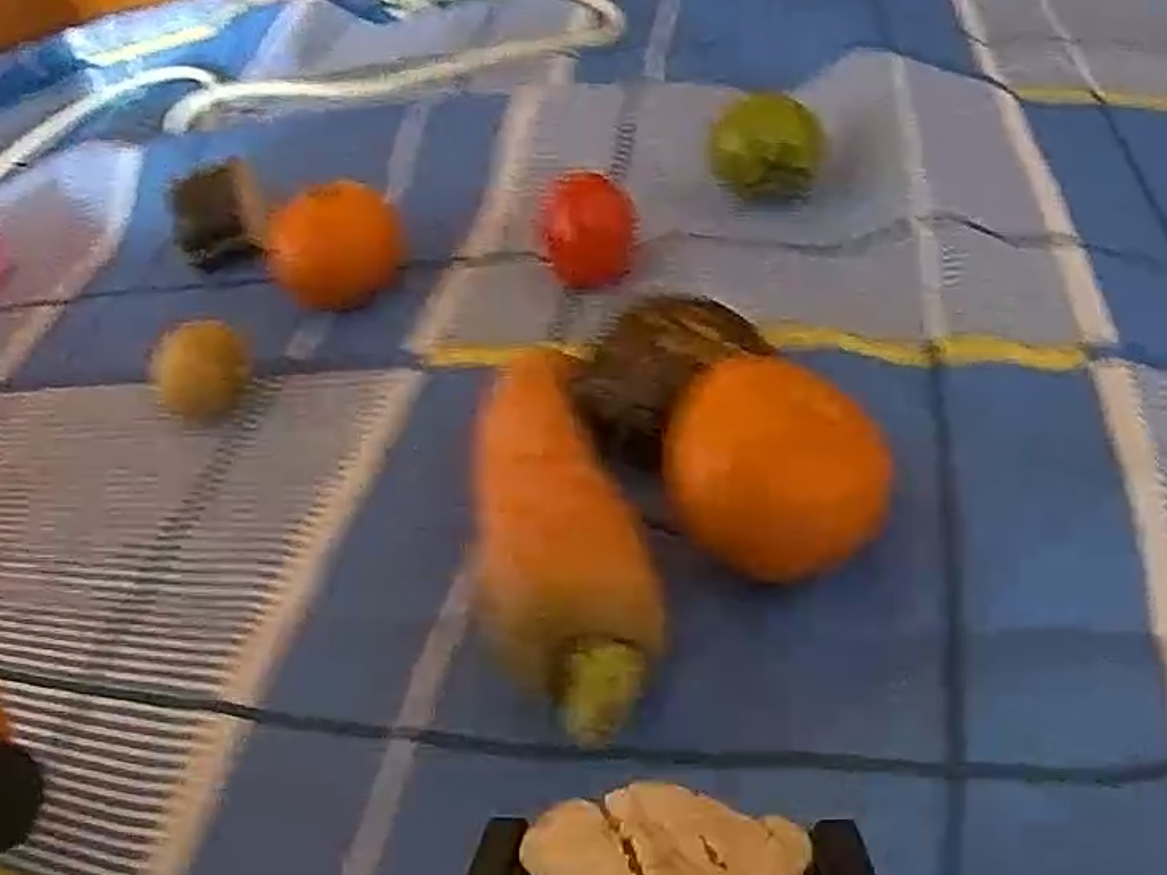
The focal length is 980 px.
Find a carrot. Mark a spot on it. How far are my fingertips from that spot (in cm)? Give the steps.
Where the fingertips would meet: pixel (675, 852), depth ≈ 12.9 cm
Carrot: pixel (570, 597), depth ≈ 15.0 cm
Ahead = object depth - fingertip depth = 15.0 - 12.9 = 2.1 cm
Right of the fingertips ≈ -1.6 cm
Down from the fingertips ≈ -3.4 cm
Distance = sqrt(ahead^2 + right^2 + down^2) = sqrt(2.1^2 + (-1.6)^2 + (-3.4)^2) = 4.3 cm
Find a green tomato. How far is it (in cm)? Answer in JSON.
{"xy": [764, 146], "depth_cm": 24.6}
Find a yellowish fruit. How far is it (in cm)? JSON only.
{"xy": [199, 367], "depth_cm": 22.3}
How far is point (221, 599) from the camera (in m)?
0.191
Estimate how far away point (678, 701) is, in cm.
16.1
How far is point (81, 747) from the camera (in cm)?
17.0
